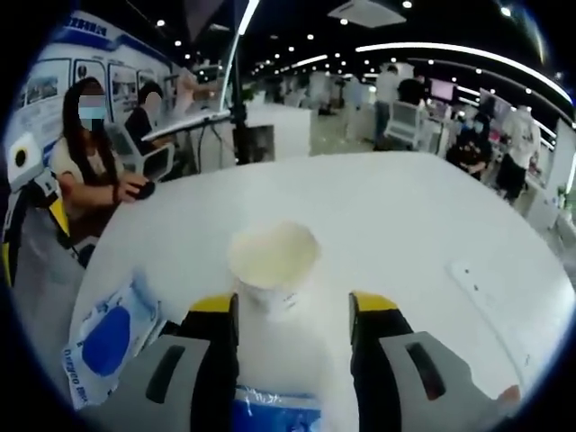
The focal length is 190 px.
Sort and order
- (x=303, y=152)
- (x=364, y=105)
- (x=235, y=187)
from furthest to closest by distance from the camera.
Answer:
1. (x=364, y=105)
2. (x=303, y=152)
3. (x=235, y=187)

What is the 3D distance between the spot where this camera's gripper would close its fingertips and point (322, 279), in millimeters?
86

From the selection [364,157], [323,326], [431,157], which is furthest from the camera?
[431,157]

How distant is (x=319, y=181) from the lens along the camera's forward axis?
0.408 m

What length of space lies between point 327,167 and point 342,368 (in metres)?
0.435

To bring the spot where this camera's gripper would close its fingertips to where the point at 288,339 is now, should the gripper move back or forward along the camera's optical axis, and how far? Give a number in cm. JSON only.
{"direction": "forward", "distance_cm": 2.2}

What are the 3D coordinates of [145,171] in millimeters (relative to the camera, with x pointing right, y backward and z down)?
(-1089, -1091, -305)

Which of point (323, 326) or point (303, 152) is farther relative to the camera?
point (303, 152)

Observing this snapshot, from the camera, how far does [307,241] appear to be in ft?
0.492

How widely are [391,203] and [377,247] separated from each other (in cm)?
13.5

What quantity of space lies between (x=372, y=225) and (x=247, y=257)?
218 millimetres

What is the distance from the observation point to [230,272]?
0.701 ft

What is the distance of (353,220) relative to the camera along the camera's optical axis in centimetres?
29.8

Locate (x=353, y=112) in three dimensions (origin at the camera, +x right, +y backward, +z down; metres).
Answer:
(1.312, -3.536, -2.124)

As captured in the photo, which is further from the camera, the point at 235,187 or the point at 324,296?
the point at 235,187

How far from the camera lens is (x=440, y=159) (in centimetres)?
64.2

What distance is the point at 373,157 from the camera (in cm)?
56.9

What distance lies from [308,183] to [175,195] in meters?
0.296

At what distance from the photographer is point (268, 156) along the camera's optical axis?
6.304 ft

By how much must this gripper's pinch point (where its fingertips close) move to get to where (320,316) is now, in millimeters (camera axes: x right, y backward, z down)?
(18, -42, 49)

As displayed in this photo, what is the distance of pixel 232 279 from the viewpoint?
20.5cm

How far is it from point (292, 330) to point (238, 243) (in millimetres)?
98

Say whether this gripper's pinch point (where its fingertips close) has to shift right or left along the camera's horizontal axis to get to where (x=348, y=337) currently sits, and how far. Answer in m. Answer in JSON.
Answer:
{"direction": "right", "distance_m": 0.043}

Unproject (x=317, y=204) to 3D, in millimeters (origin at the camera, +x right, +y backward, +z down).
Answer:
(45, -333, -13)

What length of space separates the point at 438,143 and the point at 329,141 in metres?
2.055

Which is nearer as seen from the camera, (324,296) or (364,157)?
(324,296)

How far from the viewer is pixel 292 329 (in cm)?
15.8
